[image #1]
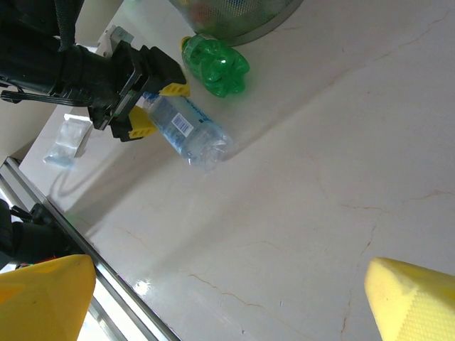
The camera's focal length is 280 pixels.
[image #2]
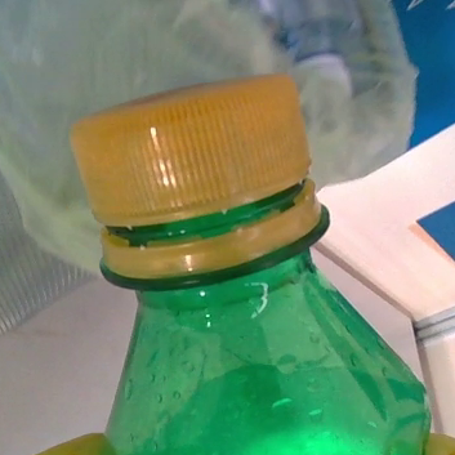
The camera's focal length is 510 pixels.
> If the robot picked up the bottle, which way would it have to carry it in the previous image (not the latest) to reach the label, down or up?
down
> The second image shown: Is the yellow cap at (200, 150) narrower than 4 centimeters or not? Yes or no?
Yes
